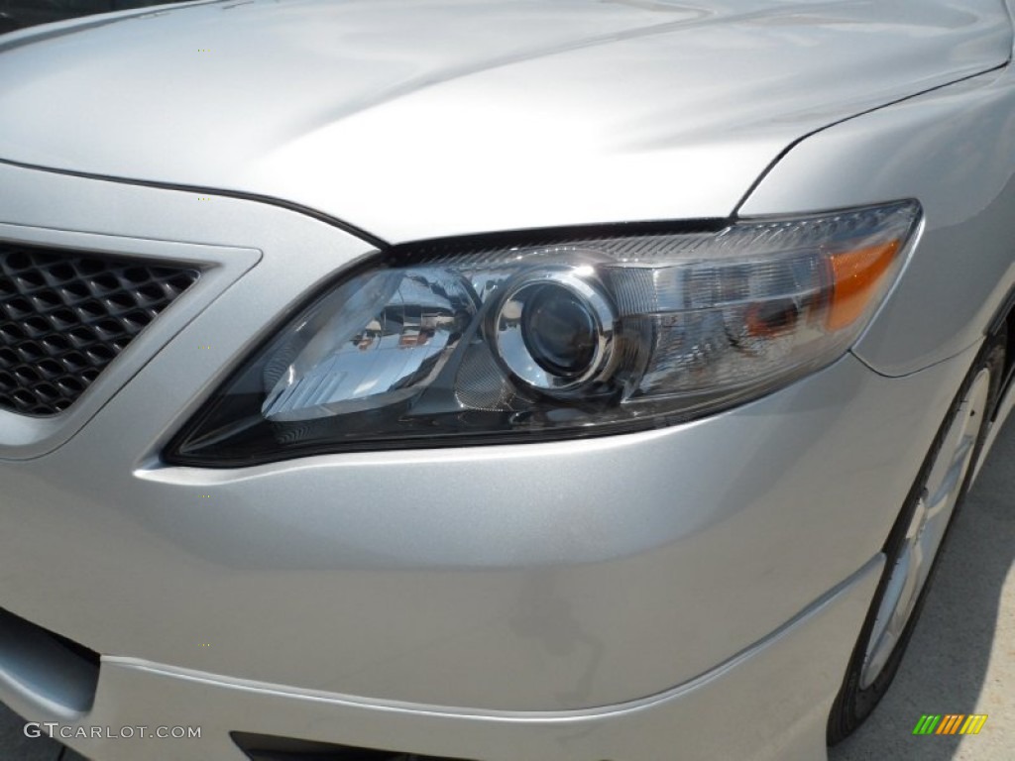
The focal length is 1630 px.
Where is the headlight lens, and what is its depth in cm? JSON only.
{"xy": [553, 338], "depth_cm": 135.1}
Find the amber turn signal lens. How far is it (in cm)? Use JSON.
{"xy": [856, 281], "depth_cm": 138.4}
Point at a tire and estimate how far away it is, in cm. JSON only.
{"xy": [913, 535], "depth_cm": 175.1}
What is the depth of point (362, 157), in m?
1.40
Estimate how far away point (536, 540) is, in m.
1.29
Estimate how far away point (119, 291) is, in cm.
141.0
